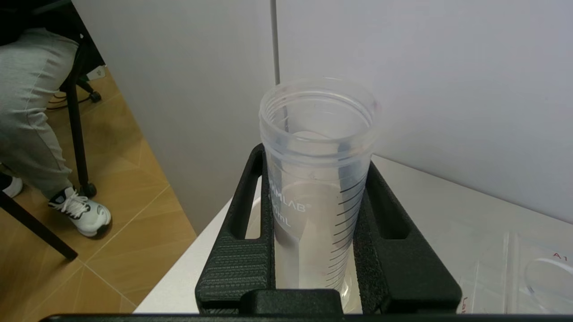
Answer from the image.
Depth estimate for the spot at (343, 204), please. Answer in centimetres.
9 cm
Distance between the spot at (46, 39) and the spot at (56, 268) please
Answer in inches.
33 in
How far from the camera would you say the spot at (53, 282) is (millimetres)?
1049 mm
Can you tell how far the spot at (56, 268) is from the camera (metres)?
1.09 m
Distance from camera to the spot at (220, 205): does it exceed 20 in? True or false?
True
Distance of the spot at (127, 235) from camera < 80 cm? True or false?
False
